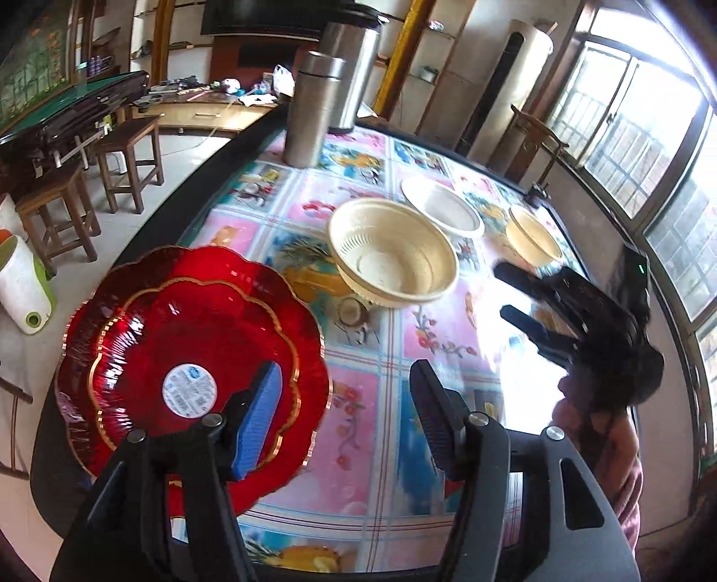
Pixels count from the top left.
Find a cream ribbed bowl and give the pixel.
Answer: x=395, y=255
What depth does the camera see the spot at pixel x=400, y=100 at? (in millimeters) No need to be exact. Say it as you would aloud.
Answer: one thousand eight hundred thirty-six millimetres
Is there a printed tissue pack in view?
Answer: no
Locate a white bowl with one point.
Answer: x=442, y=206
